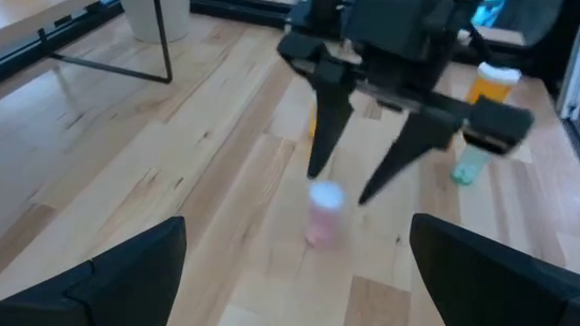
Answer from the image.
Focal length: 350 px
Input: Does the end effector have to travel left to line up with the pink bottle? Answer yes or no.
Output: no
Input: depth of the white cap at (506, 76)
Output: Maybe 40.8 cm.
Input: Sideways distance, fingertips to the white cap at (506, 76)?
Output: Looks like 27.3 cm right.
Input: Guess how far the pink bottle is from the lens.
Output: It's 26.7 cm away.
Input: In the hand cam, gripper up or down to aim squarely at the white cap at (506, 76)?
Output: Up, as the camera sees it.
